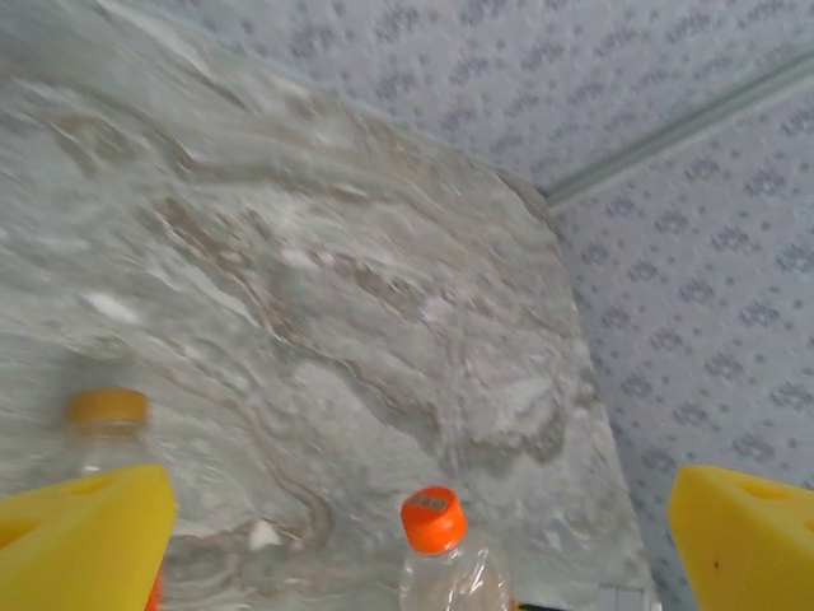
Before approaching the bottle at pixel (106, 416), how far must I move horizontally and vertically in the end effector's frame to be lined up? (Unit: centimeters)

16.2 cm left and 9.0 cm down

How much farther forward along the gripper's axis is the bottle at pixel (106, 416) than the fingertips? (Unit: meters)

about 0.136 m

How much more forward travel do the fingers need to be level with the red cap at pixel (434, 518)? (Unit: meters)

about 0.101 m

